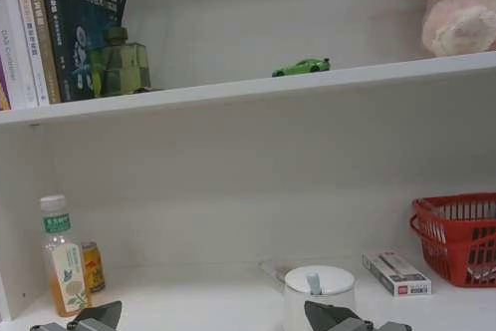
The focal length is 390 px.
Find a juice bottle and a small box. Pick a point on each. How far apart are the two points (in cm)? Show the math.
Juice bottle: at (63, 252), depth ≈ 64.0 cm
Small box: at (398, 277), depth ≈ 62.9 cm
Offset across the image ≈ 54.6 cm
Depth offset = 64.0 - 62.9 = 1.1 cm
Distance = √(offset across the image² + depth offset²) = √(54.6² + 1.1²) = 54.6 cm
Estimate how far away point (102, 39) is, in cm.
68.6
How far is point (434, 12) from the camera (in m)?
0.529
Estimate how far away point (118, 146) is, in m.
0.808
